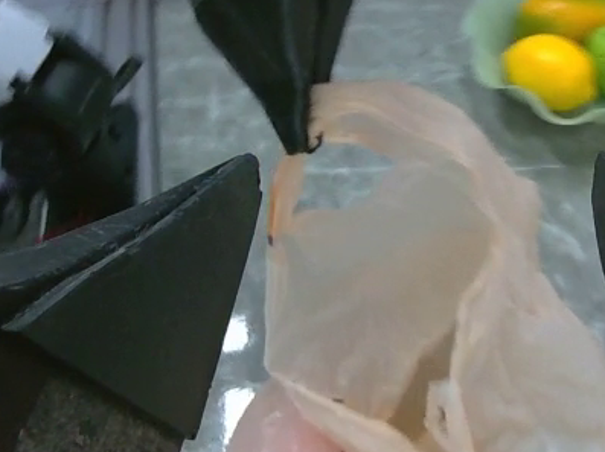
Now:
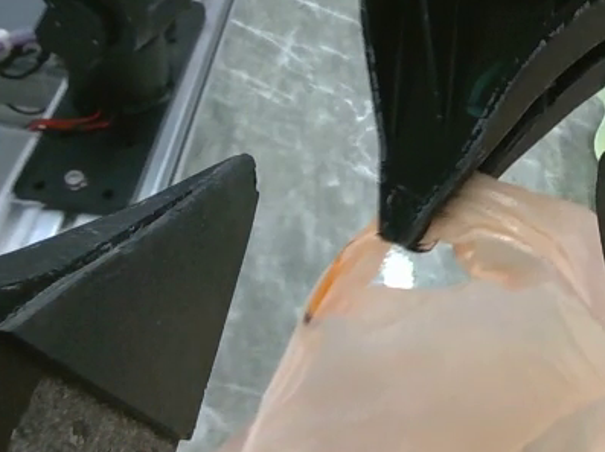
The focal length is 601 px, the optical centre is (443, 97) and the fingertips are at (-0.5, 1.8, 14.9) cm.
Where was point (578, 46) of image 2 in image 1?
out of view
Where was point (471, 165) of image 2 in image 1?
[304, 81]
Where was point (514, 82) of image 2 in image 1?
[290, 24]
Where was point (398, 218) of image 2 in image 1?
[289, 136]
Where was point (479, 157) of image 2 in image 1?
[305, 75]
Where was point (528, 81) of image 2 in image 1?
[298, 19]
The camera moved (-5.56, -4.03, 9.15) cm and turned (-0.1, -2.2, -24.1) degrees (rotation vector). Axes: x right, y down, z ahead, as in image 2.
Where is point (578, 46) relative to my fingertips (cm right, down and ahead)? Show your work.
Same point in image 1: out of view, so can't triangulate
Estimated depth ≈ 14.1 cm
Right of the camera = (x − centre x) × depth ÷ focal length = (578 − 443) × 14.1 ÷ 601 = 3.2 cm
Down from the camera = (y − centre y) × depth ÷ focal length = (46 − 97) × 14.1 ÷ 601 = -1.2 cm
From the fingertips = (right, down, depth) − fingertips = (3.2, -1.2, 14.1) − (-0.5, 1.8, 14.9) = (3.7, -3.0, -0.8) cm
Is that point where the fingertips would close? no
